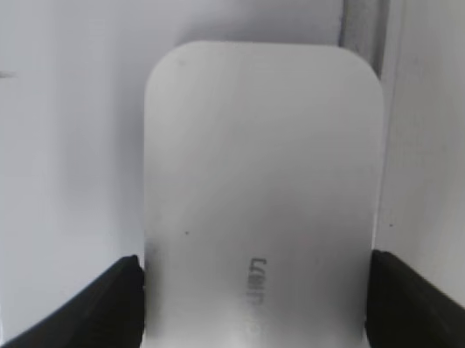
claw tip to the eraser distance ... 0.023 m
